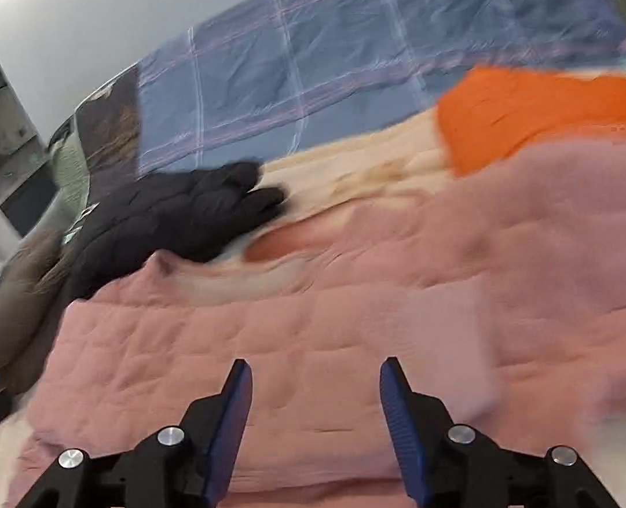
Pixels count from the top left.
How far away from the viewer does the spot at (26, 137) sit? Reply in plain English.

The range from the camera to the spot at (26, 137) is 251.6 cm.

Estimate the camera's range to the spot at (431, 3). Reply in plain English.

From where the picture was taken, the spot at (431, 3) is about 74.6 cm away.

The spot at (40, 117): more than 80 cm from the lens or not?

yes

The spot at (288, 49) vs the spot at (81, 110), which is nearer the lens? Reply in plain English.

Weighing the spot at (288, 49) against the spot at (81, 110) for camera distance, the nearer is the spot at (288, 49).

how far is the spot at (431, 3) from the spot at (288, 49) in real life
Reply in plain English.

Measured in 3D, the distance from the spot at (288, 49) to the spot at (431, 3) is 41.5 cm.

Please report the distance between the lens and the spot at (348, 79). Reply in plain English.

From where the picture was taken, the spot at (348, 79) is about 85.3 cm away.

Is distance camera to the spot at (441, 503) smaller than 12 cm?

yes

